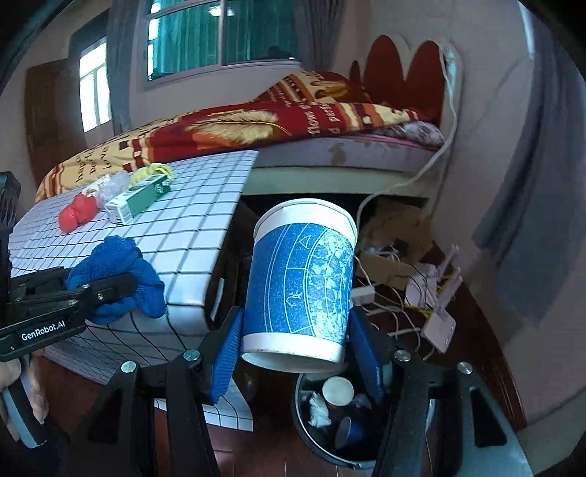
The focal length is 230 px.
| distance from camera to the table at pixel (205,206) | 31.8 cm |
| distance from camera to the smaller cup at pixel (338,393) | 39.7 cm |
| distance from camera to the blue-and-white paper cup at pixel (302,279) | 10.0 cm |
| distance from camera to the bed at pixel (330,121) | 59.7 cm |
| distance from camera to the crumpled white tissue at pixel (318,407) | 42.9 cm |
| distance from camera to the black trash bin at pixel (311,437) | 23.3 cm |
